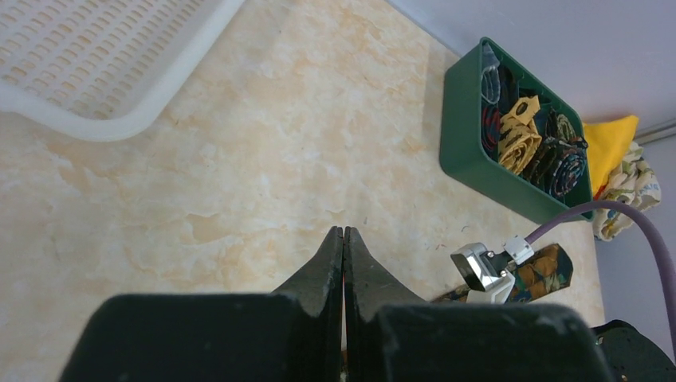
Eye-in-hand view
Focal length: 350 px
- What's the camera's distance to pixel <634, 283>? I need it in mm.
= 715
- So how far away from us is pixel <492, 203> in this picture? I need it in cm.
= 58.3
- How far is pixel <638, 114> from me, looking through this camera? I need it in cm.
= 75.7
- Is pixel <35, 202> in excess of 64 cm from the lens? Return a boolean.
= false
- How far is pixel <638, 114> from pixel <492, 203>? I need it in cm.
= 47.9
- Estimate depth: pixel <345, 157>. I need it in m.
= 0.441
